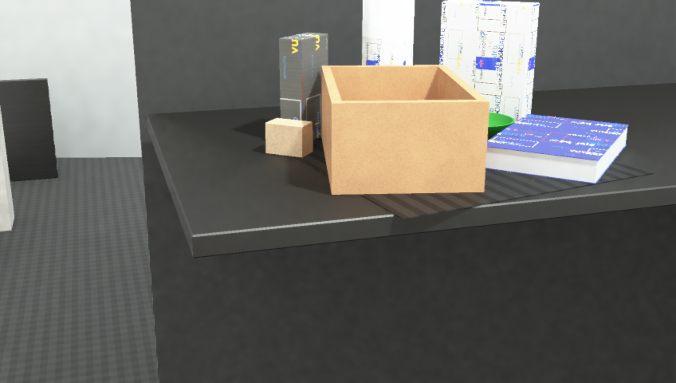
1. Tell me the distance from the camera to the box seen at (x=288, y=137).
120 centimeters.
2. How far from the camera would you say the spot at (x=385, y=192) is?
104 centimeters.
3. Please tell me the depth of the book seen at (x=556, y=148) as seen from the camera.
113 centimeters.
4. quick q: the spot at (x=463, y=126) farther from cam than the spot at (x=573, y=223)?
No.
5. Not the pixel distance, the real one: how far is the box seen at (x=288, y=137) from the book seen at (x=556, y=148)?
39 centimeters.
